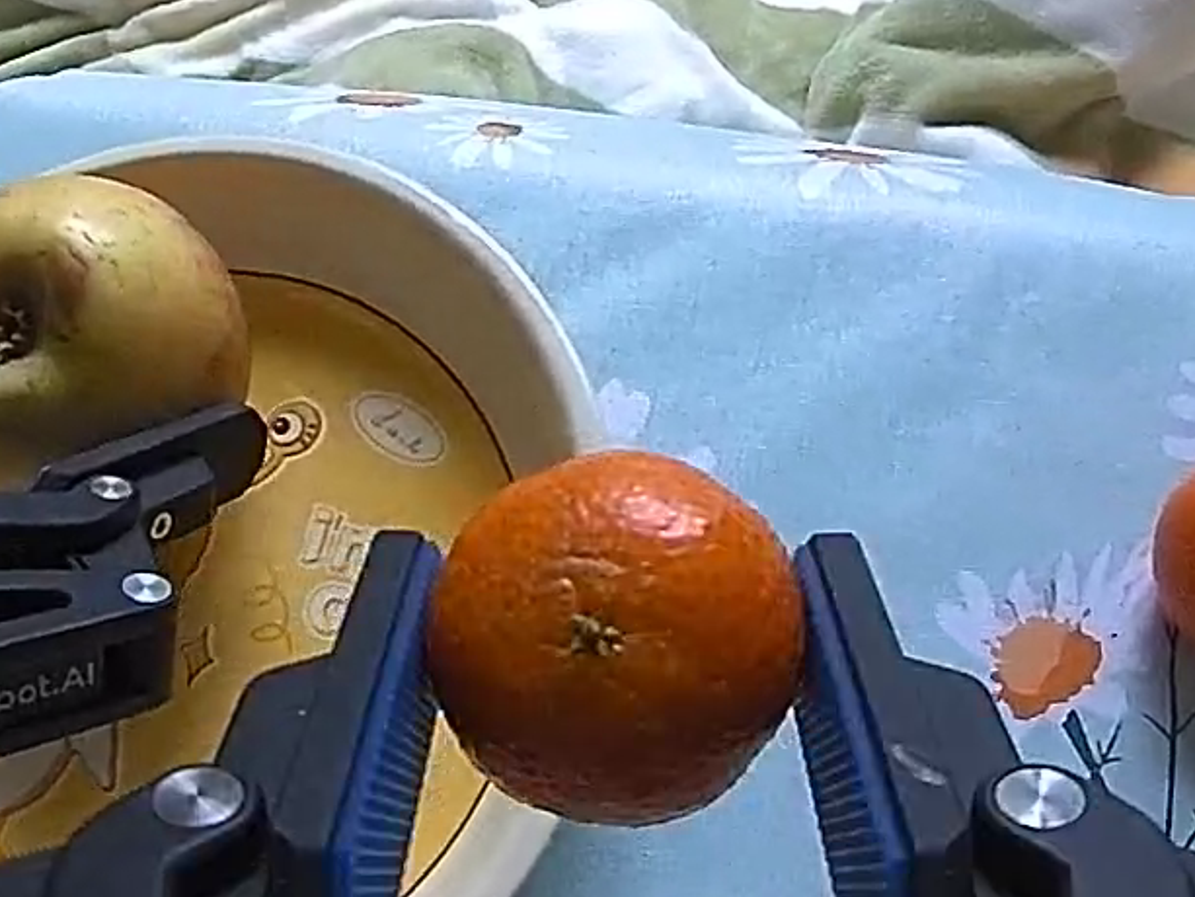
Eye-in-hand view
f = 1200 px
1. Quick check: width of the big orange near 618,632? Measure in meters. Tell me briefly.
The estimated width of the big orange near 618,632 is 0.034 m.
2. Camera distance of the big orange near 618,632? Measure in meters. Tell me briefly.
The z-distance from the camera to the big orange near 618,632 is 0.099 m.
